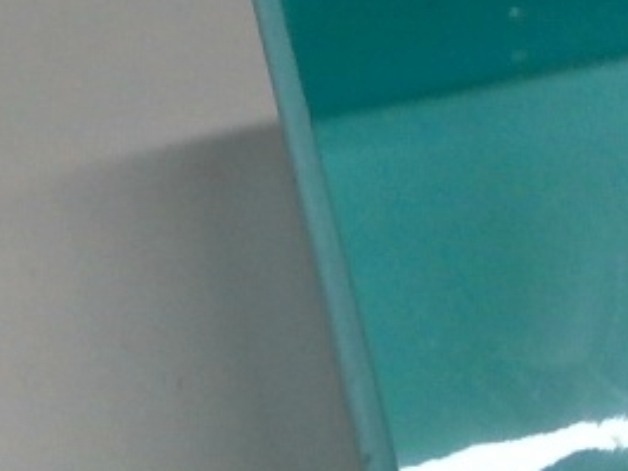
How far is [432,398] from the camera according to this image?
8.72 inches

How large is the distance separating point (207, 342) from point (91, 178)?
56 millimetres

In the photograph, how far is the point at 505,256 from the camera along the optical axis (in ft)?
0.78

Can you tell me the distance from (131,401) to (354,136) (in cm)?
8.6

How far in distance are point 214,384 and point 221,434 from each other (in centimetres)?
1.2

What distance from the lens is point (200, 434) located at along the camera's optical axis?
0.722 feet

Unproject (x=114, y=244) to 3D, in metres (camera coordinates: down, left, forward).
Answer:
(0.002, 0.051, 0.241)

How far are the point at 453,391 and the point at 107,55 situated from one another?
0.431ft

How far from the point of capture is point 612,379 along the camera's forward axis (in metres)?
0.23

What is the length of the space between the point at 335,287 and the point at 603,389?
11.6cm

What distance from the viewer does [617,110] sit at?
0.829ft

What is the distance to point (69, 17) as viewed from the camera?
0.27 metres

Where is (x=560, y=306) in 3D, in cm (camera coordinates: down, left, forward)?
(1.7, -5.7, 23.2)

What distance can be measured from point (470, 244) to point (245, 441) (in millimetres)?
72

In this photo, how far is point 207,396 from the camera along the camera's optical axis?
0.22m

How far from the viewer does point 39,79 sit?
0.26 m

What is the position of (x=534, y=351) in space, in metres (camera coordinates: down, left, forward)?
(0.027, -0.050, 0.227)

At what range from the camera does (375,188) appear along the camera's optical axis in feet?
0.79
